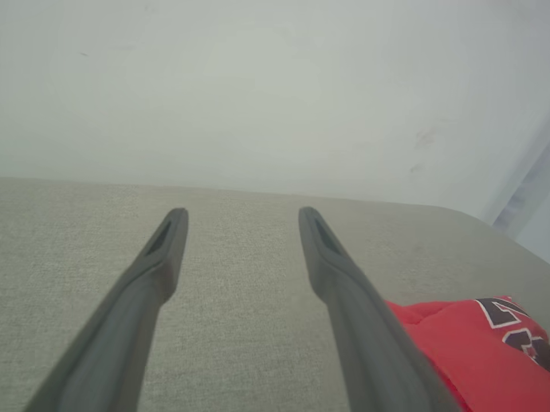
<question>Now determine: the spot at pixel <393, 88> or the spot at pixel <71, 87>, which is farther from the camera?</question>
<answer>the spot at pixel <393, 88></answer>
<question>Which is further into the scene, the spot at pixel <285, 88> or the spot at pixel <549, 140>?</question>
<answer>the spot at pixel <549, 140></answer>
<question>From where this photo was taken, how far away is the spot at pixel <28, 331>?</question>
<answer>18.6 cm</answer>
